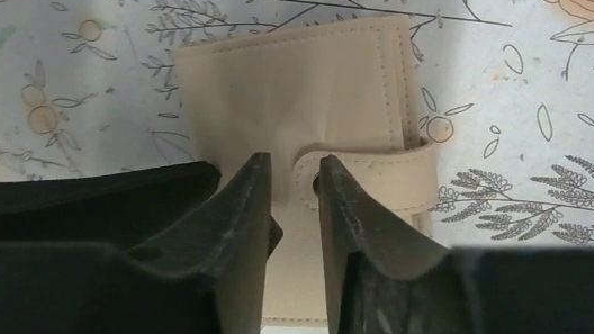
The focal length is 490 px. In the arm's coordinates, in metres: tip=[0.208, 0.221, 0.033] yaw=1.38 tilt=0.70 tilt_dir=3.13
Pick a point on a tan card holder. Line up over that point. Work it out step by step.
Tan card holder: at (300, 95)
Going straight down, the gripper lands at: (301, 152)
Offset right in the picture: about 0.000 m
Offset up in the picture: about 0.019 m
Picture right, in the arm's axes = (cos(yaw), sin(yaw)) = (cos(1.38), sin(1.38)) = (0.190, 0.982)
Picture up, in the arm's axes = (-sin(yaw), cos(yaw)) = (-0.982, 0.190)
Move = offset right * picture right + offset up * picture up = 0.000 * (0.190, 0.982) + 0.019 * (-0.982, 0.190) = (-0.019, 0.004) m
Target = tip + move = (0.208, 0.221) + (-0.019, 0.004) = (0.189, 0.225) m
Distance to move = sqrt((-0.019)^2 + 0.004^2) = 0.019 m
Already lined up (within 0.02 m)? 0.019 < 0.02, so yes
